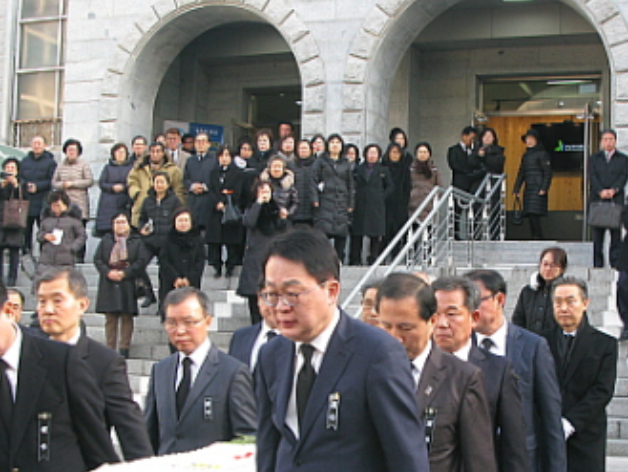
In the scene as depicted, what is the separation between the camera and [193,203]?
14326 mm

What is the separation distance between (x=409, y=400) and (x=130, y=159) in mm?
13532

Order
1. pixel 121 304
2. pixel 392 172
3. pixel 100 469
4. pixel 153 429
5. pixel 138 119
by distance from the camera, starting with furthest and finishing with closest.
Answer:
pixel 138 119 → pixel 392 172 → pixel 121 304 → pixel 153 429 → pixel 100 469

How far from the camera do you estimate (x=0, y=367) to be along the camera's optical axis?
13.3ft

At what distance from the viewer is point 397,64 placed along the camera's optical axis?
18456mm

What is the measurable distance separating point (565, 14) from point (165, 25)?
729cm

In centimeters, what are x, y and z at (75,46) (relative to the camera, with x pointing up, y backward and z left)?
(350, -1966, 442)

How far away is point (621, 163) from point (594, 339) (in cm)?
738

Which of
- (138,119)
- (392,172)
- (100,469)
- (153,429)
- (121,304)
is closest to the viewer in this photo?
(100,469)

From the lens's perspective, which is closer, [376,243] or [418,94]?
[376,243]

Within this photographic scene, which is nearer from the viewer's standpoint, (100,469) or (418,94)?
(100,469)

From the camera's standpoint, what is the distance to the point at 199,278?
43.3ft

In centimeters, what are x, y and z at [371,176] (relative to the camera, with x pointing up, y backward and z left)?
(81, -1435, -79)

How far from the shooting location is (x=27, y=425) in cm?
403

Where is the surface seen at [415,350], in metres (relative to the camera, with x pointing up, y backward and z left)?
(-0.48, -4.33, -0.42)

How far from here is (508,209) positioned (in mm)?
20140

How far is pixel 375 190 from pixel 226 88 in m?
9.27

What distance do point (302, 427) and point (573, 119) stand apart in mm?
17722

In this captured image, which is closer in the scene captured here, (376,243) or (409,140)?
(376,243)

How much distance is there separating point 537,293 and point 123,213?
27.7ft

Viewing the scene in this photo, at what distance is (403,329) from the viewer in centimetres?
427

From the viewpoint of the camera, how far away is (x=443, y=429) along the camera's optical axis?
4.31 meters

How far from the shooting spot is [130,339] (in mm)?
13001
